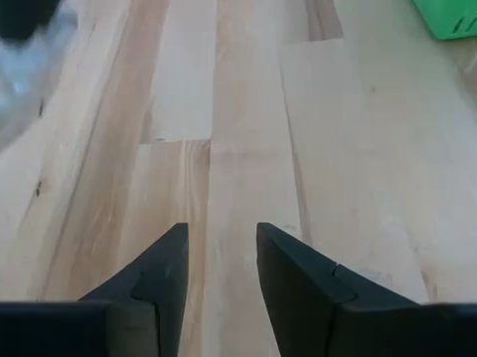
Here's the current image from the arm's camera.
From the end effector fingertips to the green tray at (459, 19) it is nineteen centimetres.
